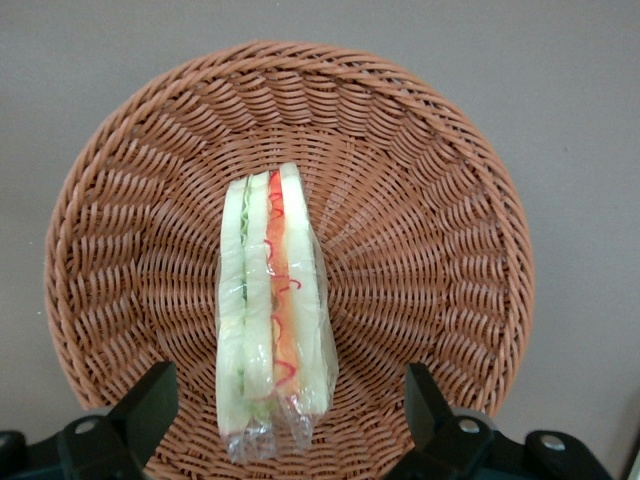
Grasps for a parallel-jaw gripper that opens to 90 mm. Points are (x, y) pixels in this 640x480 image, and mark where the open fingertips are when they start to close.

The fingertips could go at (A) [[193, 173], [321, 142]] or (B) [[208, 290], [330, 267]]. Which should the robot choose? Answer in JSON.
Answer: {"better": "B", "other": "misses"}

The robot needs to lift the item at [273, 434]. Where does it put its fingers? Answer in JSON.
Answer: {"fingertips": [[200, 307], [345, 284]]}

